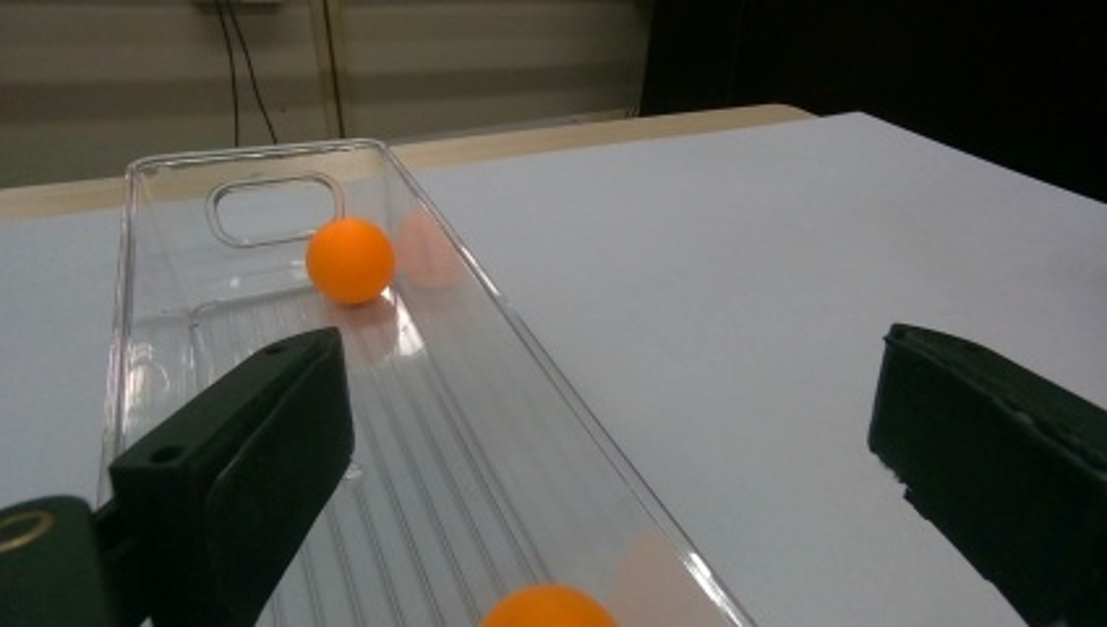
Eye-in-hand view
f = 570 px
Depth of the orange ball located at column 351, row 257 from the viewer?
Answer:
Around 25.5 centimeters.
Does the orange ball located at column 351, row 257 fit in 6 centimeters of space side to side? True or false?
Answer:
True.
